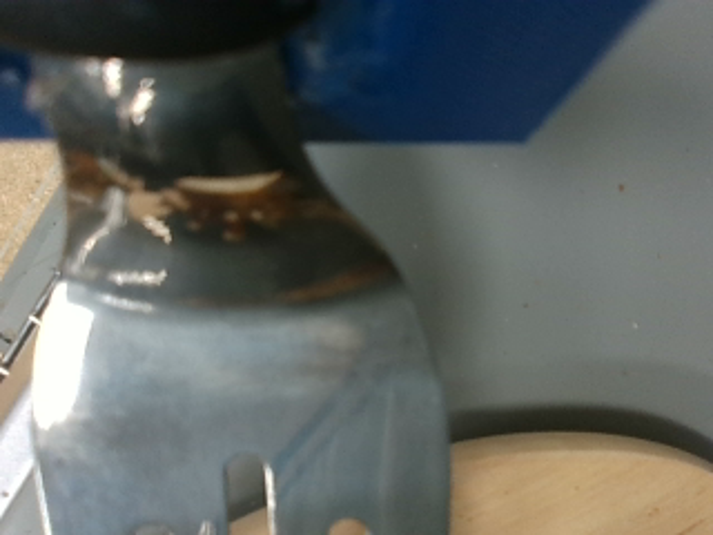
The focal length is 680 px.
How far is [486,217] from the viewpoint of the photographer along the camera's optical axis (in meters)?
0.129

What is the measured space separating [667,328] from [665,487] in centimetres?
3.1

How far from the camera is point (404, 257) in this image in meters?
0.128

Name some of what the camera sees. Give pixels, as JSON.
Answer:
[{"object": "grey metal spatula", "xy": [235, 335]}]

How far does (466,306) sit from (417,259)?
13 millimetres

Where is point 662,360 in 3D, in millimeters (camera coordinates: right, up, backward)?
(59, -19, -138)

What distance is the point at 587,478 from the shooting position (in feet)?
0.394

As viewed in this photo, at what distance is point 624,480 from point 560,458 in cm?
1.3

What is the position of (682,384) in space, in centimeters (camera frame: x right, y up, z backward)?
(6.4, -2.4, -13.9)

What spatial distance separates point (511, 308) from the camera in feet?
0.433

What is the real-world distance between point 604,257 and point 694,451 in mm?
46

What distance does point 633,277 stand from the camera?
0.134m

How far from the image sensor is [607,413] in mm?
138

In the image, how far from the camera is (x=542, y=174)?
129 mm

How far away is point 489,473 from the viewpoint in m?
0.118
